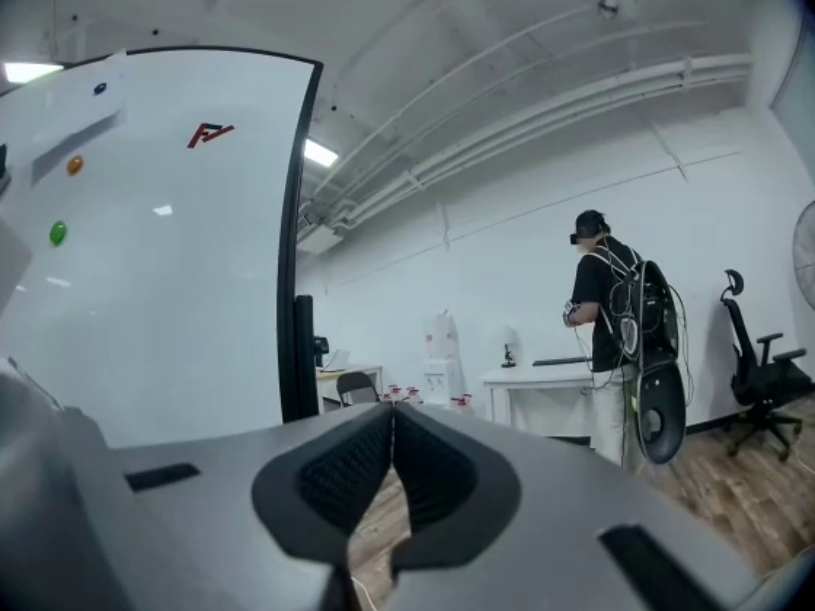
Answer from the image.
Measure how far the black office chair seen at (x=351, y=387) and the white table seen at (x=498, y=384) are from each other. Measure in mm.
1655 millimetres
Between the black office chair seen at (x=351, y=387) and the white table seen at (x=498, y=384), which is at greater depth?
The black office chair
